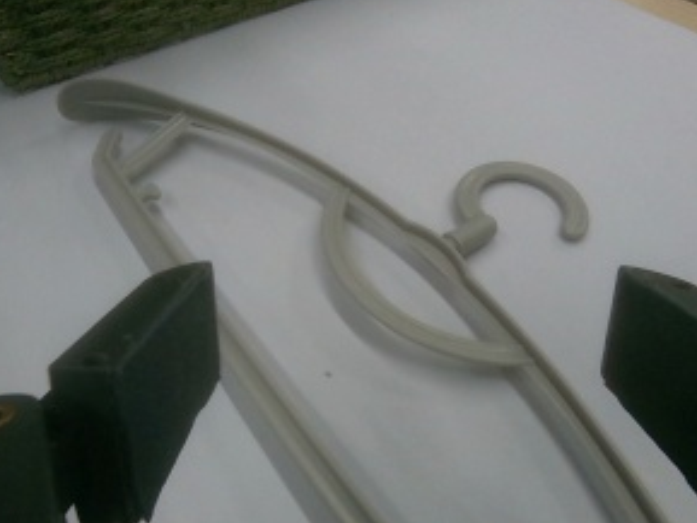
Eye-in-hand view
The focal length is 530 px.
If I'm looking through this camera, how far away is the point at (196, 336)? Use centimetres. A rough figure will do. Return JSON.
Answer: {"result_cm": 9}
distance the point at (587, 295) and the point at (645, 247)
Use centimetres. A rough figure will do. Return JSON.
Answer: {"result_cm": 4}
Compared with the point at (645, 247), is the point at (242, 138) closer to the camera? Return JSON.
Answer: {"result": false}
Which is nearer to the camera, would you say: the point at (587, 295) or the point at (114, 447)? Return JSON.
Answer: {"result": "point at (114, 447)"}
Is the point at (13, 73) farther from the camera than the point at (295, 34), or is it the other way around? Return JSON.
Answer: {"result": "point at (295, 34)"}
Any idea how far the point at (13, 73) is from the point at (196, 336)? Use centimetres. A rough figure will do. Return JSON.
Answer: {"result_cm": 31}
